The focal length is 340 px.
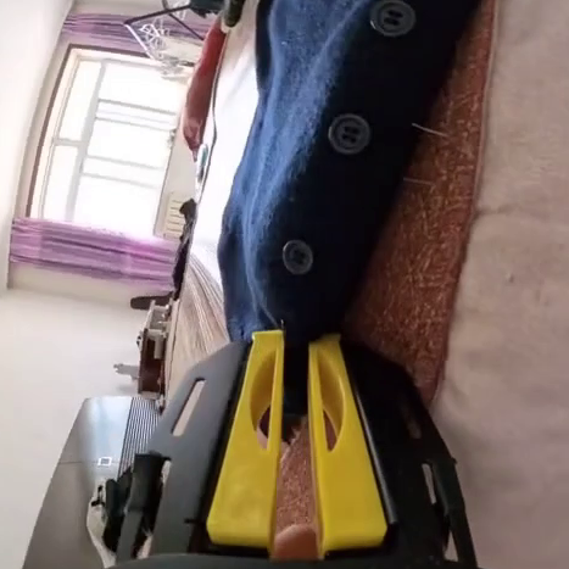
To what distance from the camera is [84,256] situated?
447.0 centimetres

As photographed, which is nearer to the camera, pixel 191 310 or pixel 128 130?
pixel 191 310

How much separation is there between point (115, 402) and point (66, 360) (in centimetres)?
97.4

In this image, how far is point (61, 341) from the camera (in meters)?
3.409

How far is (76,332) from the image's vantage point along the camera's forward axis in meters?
3.725

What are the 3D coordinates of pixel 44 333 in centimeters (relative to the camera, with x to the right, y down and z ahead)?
(-279.7, 48.2, 342.6)

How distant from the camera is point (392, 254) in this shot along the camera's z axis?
168mm

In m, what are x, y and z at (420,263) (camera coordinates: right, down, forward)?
(0.062, -0.011, 0.150)

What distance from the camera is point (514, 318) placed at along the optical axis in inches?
4.37

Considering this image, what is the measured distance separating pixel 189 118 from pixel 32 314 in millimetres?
3561

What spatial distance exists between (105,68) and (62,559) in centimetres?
566.9

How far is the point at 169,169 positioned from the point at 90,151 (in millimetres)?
1236

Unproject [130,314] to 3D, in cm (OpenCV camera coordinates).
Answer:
(-225.1, 39.9, 476.2)

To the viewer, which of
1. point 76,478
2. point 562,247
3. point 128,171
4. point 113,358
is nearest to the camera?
point 562,247

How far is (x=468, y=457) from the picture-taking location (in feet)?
0.378

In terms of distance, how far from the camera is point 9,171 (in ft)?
11.990

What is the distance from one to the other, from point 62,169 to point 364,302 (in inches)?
219.22

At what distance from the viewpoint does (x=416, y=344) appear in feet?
0.475

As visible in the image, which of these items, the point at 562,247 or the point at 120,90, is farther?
the point at 120,90

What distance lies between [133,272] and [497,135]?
5146mm

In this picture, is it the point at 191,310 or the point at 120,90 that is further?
the point at 120,90

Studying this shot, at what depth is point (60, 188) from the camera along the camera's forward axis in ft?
14.380

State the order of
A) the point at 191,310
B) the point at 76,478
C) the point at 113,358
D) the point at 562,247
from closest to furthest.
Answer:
the point at 562,247 → the point at 191,310 → the point at 76,478 → the point at 113,358
